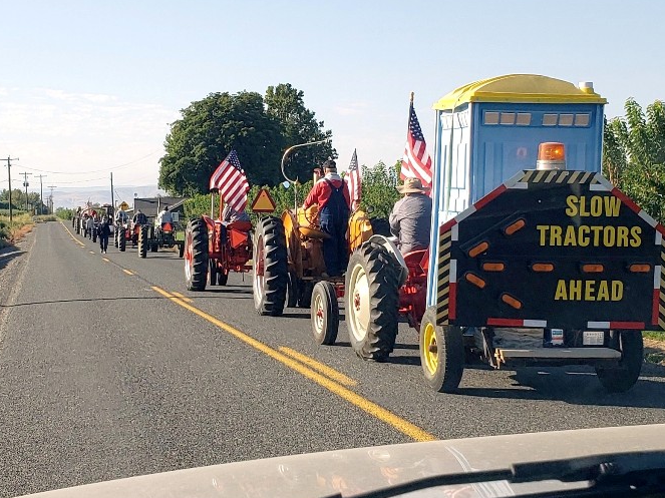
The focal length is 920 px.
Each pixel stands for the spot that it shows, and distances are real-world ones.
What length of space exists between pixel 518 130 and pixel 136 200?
39.6 m

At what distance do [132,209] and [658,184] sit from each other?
29.4 metres

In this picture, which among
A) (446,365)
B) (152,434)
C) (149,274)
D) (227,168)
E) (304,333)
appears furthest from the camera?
(149,274)

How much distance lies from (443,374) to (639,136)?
2143 centimetres

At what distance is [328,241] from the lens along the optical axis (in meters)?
13.1

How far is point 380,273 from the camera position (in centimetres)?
883

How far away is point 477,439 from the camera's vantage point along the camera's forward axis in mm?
2928

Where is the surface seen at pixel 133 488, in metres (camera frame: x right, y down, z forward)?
(-0.50, 0.61, 2.33)

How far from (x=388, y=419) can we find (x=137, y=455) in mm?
1863

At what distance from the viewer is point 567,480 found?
2266 millimetres

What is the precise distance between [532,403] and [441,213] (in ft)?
7.84

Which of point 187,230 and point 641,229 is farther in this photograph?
point 187,230

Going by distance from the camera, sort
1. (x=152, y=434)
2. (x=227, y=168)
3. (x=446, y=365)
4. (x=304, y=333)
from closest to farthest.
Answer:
(x=152, y=434) → (x=446, y=365) → (x=304, y=333) → (x=227, y=168)

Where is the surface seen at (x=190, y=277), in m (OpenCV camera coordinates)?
(-2.83, 0.56, 18.32)

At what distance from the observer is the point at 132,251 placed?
3995cm

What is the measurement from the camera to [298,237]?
13504 millimetres

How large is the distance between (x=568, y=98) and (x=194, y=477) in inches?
264

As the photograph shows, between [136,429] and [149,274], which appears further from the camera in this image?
[149,274]

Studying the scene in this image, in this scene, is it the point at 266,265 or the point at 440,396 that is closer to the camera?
the point at 440,396

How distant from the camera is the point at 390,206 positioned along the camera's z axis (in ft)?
105

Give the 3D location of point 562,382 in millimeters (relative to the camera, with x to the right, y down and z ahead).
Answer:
(2107, 1224, 8447)

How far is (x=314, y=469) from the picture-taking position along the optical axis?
248cm

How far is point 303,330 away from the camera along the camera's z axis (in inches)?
474
